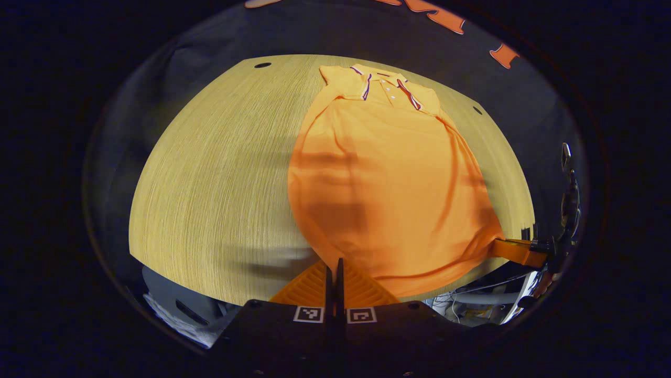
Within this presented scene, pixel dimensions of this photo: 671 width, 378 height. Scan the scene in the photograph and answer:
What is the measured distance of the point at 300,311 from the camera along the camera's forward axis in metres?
0.066

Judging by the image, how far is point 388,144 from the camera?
0.800 feet

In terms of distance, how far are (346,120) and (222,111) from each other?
0.250m

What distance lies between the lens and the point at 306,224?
18.3 centimetres

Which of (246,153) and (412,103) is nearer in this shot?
(246,153)

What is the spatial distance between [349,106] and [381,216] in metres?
0.225

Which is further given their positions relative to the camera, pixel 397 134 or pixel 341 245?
pixel 397 134

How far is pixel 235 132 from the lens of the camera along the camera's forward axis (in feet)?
0.740

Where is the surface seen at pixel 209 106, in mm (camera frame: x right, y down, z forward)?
(-279, -214, 244)

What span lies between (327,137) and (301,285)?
213 mm

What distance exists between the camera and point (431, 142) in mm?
264

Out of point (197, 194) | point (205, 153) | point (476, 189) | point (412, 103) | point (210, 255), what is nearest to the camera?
point (210, 255)

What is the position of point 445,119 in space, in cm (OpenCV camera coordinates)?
(26.4, -19.9, 30.4)

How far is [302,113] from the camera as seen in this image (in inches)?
10.11

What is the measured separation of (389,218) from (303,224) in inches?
4.09

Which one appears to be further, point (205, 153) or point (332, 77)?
point (332, 77)

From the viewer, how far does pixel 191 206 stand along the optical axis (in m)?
0.171

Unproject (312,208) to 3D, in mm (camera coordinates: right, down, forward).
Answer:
(-27, 21, 193)

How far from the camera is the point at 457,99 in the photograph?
0.424m

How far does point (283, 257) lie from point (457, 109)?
629mm

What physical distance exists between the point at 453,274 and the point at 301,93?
45.9 centimetres

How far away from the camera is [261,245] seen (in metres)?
0.171

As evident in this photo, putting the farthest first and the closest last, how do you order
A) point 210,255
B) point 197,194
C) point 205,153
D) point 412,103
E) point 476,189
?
point 412,103 → point 476,189 → point 205,153 → point 197,194 → point 210,255
